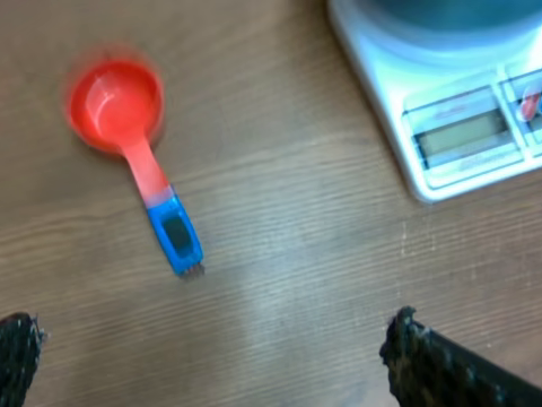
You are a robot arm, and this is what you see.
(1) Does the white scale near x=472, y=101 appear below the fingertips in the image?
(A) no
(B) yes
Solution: (A) no
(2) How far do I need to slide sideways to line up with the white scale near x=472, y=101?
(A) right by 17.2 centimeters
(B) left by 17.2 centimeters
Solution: (A) right by 17.2 centimeters
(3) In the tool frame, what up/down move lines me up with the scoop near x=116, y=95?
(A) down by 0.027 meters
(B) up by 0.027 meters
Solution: (B) up by 0.027 meters
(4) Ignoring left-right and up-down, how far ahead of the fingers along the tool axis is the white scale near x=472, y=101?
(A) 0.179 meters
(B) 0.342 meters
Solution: (A) 0.179 meters
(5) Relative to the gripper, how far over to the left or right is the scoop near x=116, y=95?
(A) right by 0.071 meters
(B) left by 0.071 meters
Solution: (B) left by 0.071 meters
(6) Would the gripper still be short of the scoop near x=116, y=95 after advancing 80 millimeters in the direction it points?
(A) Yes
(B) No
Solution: (A) Yes
